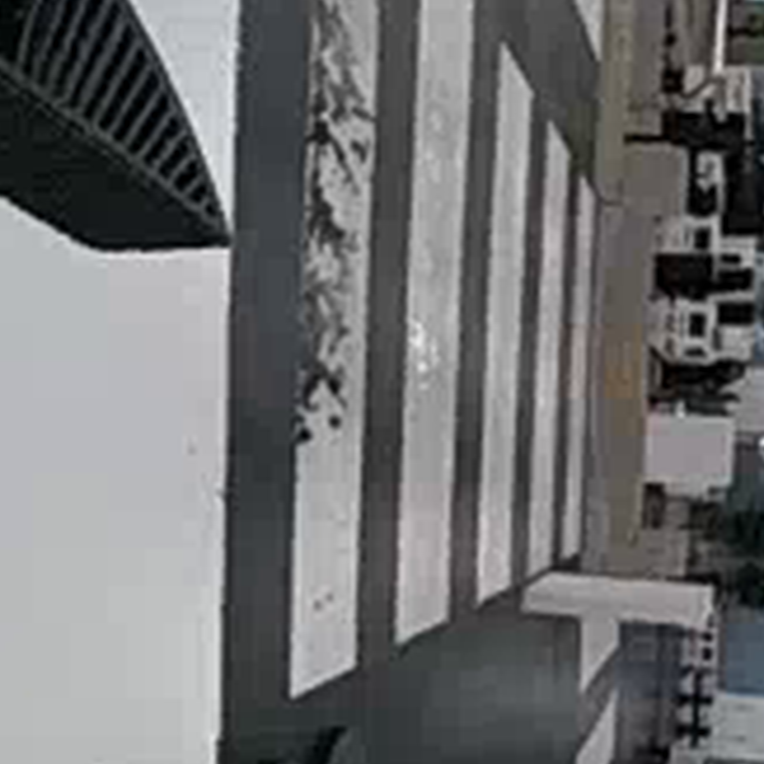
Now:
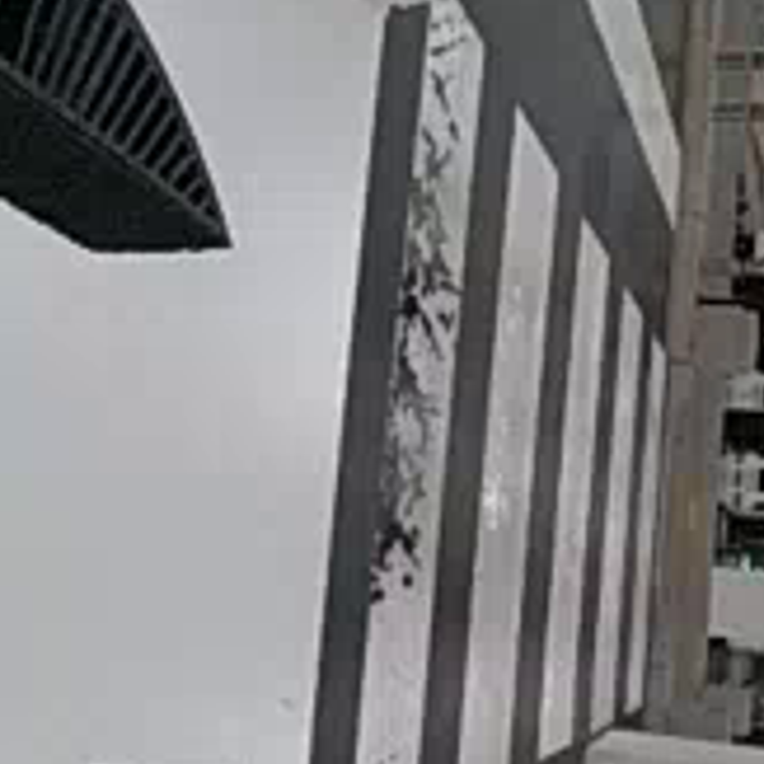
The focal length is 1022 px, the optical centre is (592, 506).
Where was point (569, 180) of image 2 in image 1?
[485, 2]
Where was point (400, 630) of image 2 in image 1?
[330, 471]
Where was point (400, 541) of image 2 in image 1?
[325, 381]
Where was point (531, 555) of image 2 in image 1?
[462, 398]
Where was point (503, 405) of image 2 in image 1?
[426, 242]
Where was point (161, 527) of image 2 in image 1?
[37, 268]
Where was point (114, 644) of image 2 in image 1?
out of view
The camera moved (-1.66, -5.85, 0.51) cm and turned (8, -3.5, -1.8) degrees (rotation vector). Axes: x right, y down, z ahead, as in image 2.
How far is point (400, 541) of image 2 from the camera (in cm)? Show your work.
Same point in image 1: (325, 381)
Lens distortion: small
Without the rotation = (325, 381) rotated by (-8, 3.5, 1.8) degrees = (394, 518)
Disparity in y = 518 − 541 = -23 px
Pixels from centre = 518 − 506 = 12 px
Depth = (focal length × move down − pixels from centre × move ahead) ÷ disparity = (1022 × (-5.85) − 12 × 0.51) ÷ (-23) = (-5978.7 − 6.12) ÷ (-23) = -5984.82 ÷ (-23) = 260.2 cm
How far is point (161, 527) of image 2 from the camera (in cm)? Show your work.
Same point in image 1: (37, 268)
Lens distortion: small
Without the rotation = (37, 268) rotated by (-8, 3.5, 1.8) degrees = (132, 404)
Disparity in y = 404 − 527 = -123 px
Pixels from centre = 404 − 506 = -102 px
Depth = (focal length × move down − pixels from centre × move ahead) ÷ disparity = (1022 × (-5.85) − (-102) × 0.51) ÷ (-123) = (-5978.7 − (-52.02)) ÷ (-123) = -5926.68 ÷ (-123) = 48.2 cm
